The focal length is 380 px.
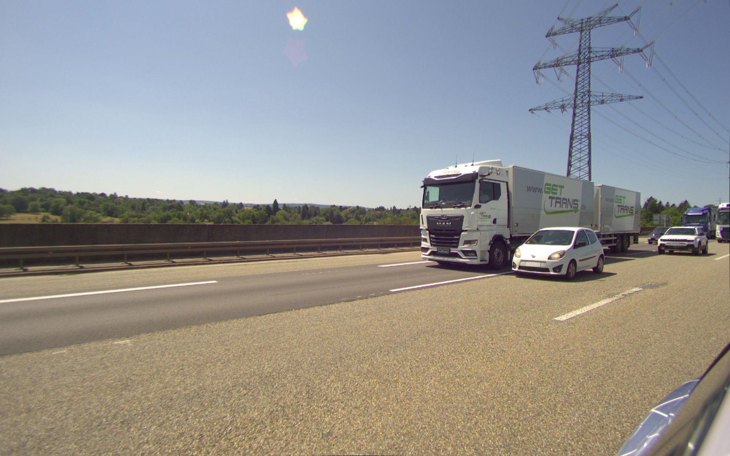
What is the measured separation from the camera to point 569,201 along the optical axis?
54.6ft

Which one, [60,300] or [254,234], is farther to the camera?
[254,234]

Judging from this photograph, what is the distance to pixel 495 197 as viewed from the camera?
512 inches

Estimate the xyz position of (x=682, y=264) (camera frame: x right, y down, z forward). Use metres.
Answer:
(12.51, 1.52, 14.65)

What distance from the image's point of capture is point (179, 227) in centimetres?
1488

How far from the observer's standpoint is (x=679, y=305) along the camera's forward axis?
703 centimetres

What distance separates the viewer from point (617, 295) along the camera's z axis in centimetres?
801

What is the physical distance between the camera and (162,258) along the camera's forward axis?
569 inches

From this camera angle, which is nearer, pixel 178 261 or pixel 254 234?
pixel 178 261

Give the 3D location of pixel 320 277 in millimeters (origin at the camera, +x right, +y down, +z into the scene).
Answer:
(-1127, 1471, 10788)

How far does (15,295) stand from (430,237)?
1138cm

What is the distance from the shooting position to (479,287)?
9045 millimetres

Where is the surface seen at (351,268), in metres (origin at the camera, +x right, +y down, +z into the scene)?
(-0.31, 1.49, 13.04)

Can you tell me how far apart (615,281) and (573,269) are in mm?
1009

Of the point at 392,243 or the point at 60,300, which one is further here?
the point at 392,243

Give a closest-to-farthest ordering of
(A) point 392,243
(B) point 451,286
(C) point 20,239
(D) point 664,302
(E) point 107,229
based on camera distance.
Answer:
(D) point 664,302, (B) point 451,286, (C) point 20,239, (E) point 107,229, (A) point 392,243

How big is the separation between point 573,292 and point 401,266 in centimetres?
594

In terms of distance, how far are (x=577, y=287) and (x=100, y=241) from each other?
14.9m

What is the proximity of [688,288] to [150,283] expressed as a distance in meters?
13.0

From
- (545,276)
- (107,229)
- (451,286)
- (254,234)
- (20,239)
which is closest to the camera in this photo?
(451,286)

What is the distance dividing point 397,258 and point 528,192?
5920 mm

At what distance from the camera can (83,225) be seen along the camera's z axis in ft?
42.2

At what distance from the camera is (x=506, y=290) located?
8741 millimetres
